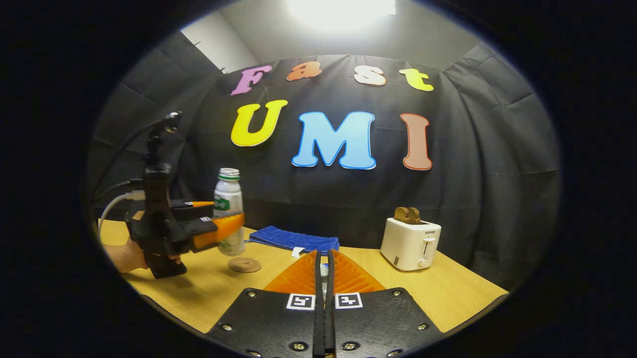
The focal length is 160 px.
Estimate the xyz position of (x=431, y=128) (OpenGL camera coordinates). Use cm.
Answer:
(55.5, 31.2, -59.4)

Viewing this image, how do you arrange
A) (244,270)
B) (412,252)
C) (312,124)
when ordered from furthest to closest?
1. (312,124)
2. (412,252)
3. (244,270)

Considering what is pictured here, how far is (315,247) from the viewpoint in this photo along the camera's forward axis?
0.54 metres

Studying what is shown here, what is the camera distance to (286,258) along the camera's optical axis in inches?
17.74

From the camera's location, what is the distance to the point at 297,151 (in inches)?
27.09

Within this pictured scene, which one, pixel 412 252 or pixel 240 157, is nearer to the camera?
pixel 412 252

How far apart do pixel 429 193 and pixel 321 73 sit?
0.98 meters

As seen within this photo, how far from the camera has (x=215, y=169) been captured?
70.4 cm

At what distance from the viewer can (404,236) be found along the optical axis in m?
0.38

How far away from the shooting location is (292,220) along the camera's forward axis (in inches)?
27.30

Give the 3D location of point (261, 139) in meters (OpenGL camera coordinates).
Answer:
(-0.282, 0.235, -0.691)

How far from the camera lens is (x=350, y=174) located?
2.117 feet

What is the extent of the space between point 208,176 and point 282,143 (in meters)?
0.47

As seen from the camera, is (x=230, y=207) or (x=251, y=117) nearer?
(x=230, y=207)

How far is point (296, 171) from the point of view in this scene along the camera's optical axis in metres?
0.68

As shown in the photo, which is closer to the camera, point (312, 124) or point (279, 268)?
point (279, 268)

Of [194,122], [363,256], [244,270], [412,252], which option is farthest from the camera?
[194,122]

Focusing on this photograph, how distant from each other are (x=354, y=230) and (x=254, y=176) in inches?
21.35

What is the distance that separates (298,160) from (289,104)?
38.5 cm

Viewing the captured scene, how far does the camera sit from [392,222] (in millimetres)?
493

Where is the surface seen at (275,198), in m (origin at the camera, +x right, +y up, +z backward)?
(-0.202, -0.078, -0.699)

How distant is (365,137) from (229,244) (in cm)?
65.7

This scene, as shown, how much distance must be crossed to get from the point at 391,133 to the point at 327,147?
308 millimetres
